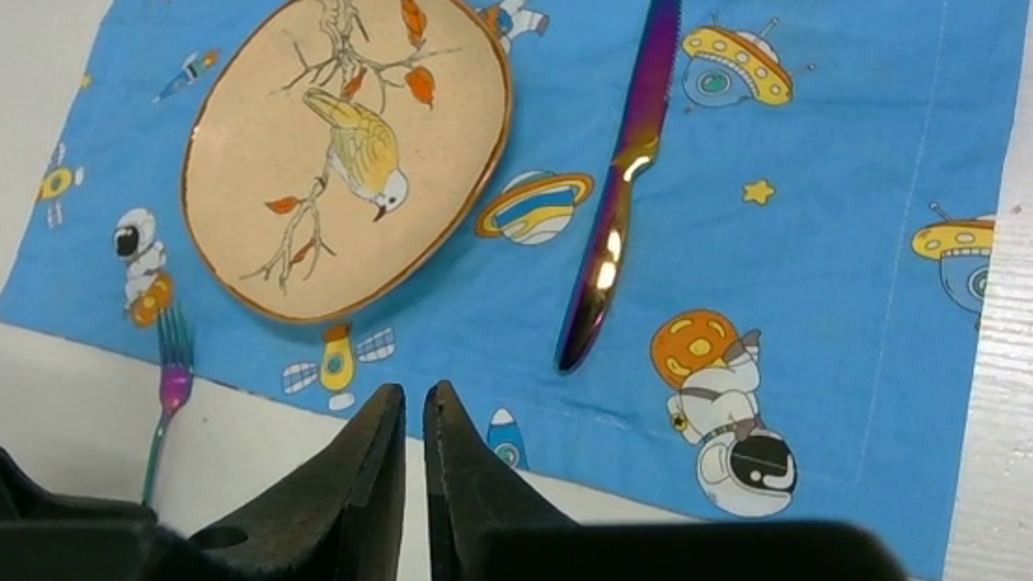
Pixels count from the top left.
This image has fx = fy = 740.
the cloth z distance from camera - 0.29 m
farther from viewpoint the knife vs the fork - The fork
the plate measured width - 0.19 m
